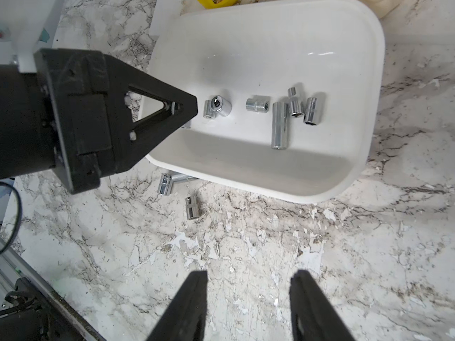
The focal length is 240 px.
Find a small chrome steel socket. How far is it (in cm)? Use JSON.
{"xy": [279, 107], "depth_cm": 26.1}
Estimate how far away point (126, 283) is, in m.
0.34
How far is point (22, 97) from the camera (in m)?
0.12
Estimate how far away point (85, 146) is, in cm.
12.1
